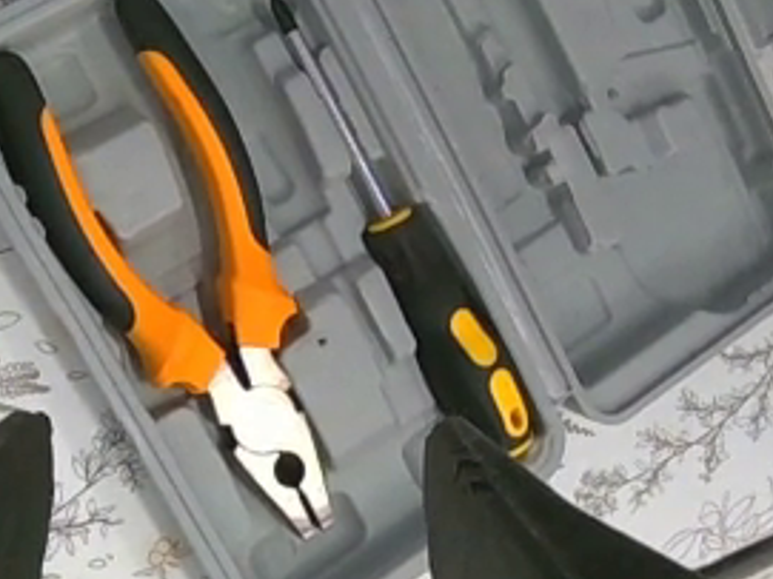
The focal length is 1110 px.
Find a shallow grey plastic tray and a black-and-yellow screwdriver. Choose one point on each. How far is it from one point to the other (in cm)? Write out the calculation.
Shallow grey plastic tray: pixel (534, 58), depth ~ 36.5 cm
Black-and-yellow screwdriver: pixel (466, 363), depth ~ 33.5 cm
Offset in the image plane ~ 10.3 cm
Depth offset = 36.5 - 33.5 = 3.0 cm
Total distance = sqrt(offset in the image plane**2 + depth offset**2) = sqrt(10.3**2 + 3.0**2) = 10.7 cm
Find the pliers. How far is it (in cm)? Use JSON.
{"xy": [263, 423], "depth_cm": 32.0}
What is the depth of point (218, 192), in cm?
31.2
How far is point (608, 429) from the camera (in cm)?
38.6
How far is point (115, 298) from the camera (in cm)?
30.2
